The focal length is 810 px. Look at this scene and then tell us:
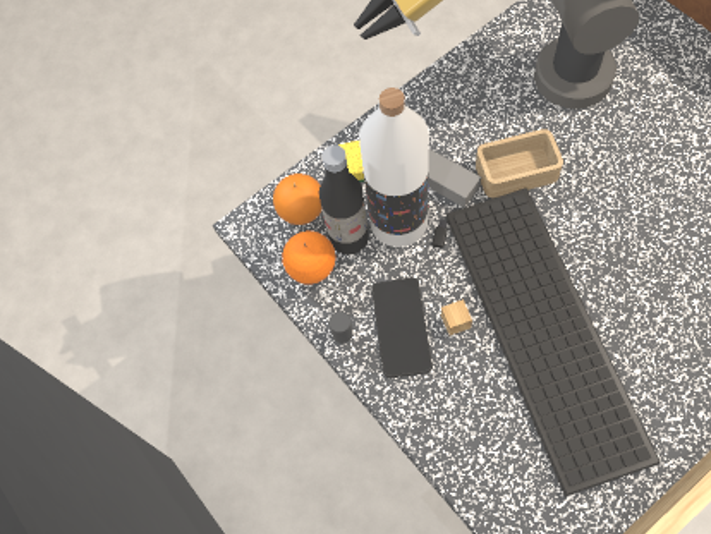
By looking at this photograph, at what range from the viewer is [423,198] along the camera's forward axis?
3.659 feet

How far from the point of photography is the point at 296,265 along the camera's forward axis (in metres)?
1.14

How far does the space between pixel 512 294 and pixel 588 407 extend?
186 millimetres

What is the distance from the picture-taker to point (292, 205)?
1.18 m

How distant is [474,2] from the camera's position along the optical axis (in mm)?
2388

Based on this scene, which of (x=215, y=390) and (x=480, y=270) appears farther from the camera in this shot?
(x=215, y=390)

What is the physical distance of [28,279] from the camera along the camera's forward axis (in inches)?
83.44

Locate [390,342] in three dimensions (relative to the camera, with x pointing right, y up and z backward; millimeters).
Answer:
(50, -107, -1143)

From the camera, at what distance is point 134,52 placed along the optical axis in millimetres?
2409

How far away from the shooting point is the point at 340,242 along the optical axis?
1.18m

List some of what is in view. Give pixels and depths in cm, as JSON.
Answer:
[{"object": "bottle", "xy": [395, 170], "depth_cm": 101.4}, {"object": "keyboard", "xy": [550, 344], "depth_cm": 111.5}, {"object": "box", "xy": [452, 179], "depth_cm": 121.8}, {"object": "phone", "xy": [401, 328], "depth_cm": 115.0}]

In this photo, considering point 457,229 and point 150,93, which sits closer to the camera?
point 457,229

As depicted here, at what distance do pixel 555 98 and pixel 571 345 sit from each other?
410mm

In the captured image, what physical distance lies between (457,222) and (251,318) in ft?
3.08

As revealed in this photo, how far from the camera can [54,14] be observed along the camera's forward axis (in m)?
2.50

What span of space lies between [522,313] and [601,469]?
0.23 metres

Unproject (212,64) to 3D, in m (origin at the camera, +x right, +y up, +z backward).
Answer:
(-0.422, 0.596, -2.368)
